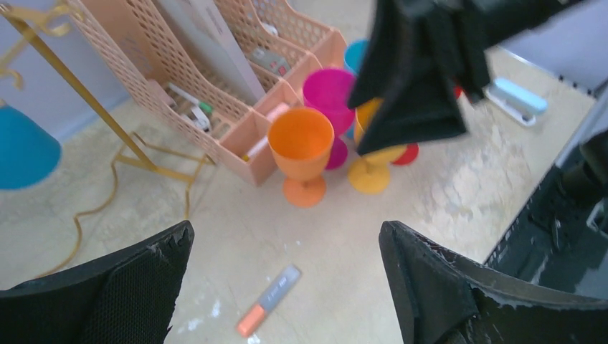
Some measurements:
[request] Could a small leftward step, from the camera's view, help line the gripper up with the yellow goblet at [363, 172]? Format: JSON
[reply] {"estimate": "no"}
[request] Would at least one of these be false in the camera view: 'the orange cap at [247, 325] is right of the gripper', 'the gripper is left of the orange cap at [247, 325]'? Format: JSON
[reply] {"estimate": "yes"}
